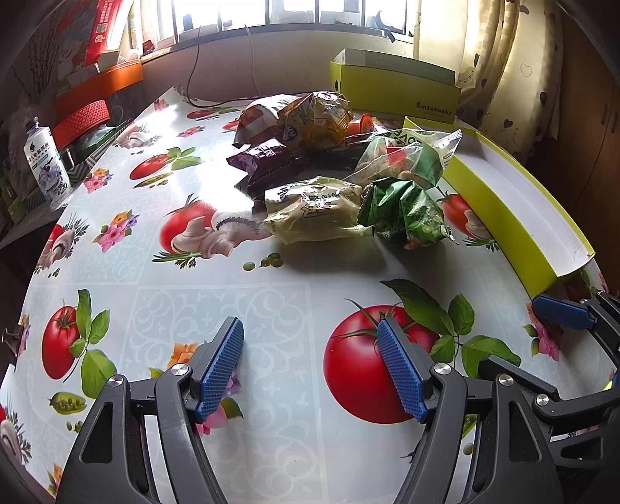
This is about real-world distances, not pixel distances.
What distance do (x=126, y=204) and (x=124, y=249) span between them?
0.079 metres

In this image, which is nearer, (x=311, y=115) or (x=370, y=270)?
(x=370, y=270)

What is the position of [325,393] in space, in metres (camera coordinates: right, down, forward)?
(0.008, 0.064, 0.103)

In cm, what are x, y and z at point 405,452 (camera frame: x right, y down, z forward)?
(4.6, 9.2, 7.9)

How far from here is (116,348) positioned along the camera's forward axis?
4.26 inches

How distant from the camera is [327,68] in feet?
1.756

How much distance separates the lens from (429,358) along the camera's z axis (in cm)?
8.1

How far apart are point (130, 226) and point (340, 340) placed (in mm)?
210

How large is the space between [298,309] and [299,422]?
0.203ft

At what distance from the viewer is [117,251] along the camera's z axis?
0.522 ft

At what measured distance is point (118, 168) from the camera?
0.267m

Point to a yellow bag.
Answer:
[318,122]

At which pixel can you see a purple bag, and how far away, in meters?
(267, 165), 0.188 meters

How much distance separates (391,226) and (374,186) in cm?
2.9

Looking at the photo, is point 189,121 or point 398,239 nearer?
point 398,239

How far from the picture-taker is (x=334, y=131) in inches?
7.22

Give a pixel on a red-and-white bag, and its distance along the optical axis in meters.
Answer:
[260,114], 0.226 meters

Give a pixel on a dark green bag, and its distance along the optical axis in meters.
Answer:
[403, 213], 0.132 meters

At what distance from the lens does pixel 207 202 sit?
0.195m

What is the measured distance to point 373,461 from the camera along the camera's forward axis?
0.258 ft

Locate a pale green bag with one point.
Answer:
(316, 211)
